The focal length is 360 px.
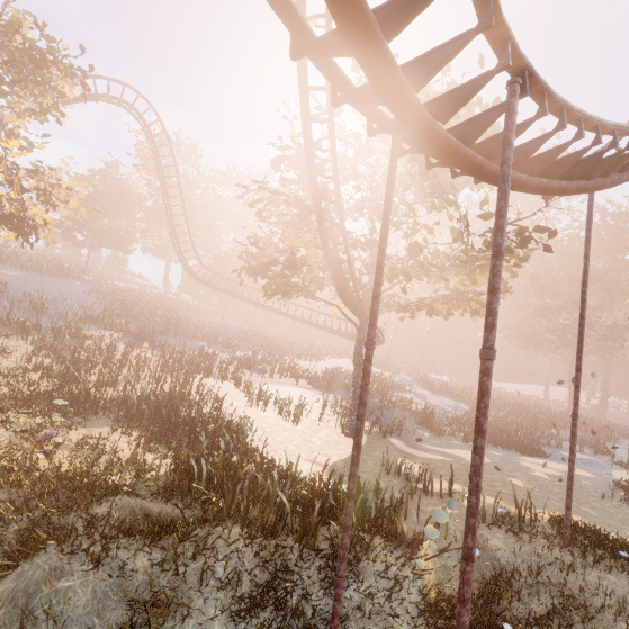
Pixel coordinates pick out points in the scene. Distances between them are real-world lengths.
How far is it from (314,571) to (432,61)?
9.09 metres

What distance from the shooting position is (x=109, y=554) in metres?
6.89

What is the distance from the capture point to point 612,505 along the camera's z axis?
14464 mm

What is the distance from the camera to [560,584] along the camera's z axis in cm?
812

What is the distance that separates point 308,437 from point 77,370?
11343 millimetres

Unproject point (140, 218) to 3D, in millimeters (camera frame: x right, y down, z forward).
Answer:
(-26299, -14303, 55938)

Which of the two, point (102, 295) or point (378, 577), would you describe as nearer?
point (378, 577)

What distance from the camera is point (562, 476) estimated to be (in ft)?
60.0

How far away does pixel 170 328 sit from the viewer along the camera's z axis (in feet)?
109

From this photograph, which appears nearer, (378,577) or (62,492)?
(378,577)

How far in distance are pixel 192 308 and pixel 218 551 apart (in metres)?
51.0

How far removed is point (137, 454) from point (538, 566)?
39.0 ft

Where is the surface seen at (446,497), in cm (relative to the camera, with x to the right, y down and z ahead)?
(497, 693, 1314)

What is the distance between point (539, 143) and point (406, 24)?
4128mm

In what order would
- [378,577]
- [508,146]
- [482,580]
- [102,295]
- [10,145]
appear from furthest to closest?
[102,295]
[10,145]
[482,580]
[378,577]
[508,146]

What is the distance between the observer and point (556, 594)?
7.97 meters

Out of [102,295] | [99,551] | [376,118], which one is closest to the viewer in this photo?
[376,118]

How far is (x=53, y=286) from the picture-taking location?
3734 cm

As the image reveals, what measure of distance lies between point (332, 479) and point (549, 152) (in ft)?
36.1

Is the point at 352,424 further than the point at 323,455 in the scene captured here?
Yes

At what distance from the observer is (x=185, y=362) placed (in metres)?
23.4

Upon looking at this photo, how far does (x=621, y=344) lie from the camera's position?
4495cm

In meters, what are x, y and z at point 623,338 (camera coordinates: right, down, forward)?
(39.31, 3.10, 44.40)
